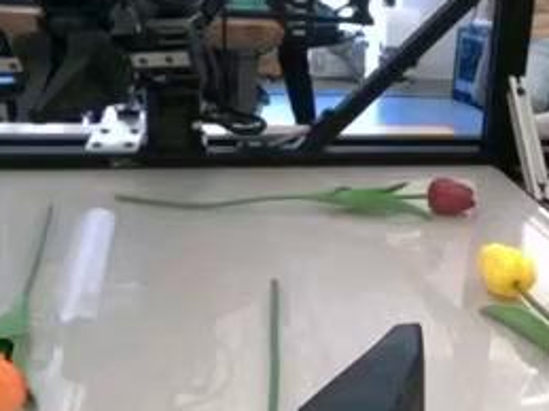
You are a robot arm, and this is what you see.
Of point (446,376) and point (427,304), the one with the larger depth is point (427,304).
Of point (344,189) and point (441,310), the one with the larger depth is point (344,189).
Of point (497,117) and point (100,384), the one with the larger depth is point (497,117).
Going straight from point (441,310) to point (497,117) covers 14.1 inches.
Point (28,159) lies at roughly 29.9 inches from the camera.
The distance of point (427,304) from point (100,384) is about 8.9 inches.
